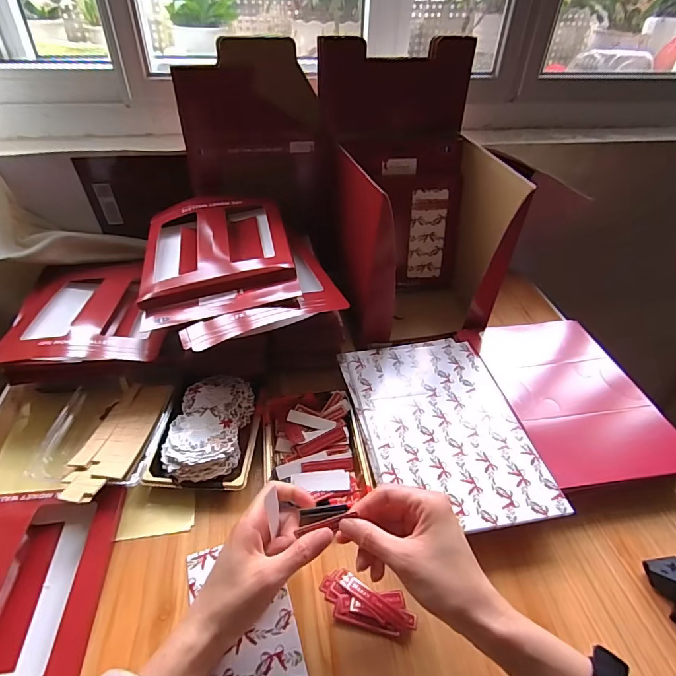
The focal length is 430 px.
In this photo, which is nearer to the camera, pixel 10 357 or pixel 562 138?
pixel 10 357

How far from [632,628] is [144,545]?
0.453 meters

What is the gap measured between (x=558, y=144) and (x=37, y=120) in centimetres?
89.0

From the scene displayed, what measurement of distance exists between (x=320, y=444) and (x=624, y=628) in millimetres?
325

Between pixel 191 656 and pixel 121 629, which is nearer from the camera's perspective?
pixel 191 656

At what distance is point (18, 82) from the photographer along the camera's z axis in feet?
2.225

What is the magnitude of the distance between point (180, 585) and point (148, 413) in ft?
0.648

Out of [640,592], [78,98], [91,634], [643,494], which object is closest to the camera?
[91,634]

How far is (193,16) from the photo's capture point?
96.9 centimetres

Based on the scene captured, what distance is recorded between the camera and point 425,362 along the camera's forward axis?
58.8cm

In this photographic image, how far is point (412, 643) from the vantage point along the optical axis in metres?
0.364

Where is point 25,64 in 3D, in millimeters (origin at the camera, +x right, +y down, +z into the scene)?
(-497, -435, 677)

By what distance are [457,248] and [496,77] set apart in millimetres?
297

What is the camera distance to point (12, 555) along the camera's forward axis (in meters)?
0.401

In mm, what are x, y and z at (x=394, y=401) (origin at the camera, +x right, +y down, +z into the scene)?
(69, 78, 528)

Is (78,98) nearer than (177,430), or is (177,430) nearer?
(177,430)

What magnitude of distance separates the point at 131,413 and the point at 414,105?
1.952 ft

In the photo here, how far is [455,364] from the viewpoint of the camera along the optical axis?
587 mm

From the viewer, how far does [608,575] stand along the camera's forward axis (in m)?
0.413

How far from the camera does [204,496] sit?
46.0cm

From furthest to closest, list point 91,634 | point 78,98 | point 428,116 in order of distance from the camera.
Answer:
point 78,98 → point 428,116 → point 91,634

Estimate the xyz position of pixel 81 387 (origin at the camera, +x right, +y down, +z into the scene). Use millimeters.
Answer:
(-323, 63, 535)

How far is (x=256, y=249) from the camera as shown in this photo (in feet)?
1.916
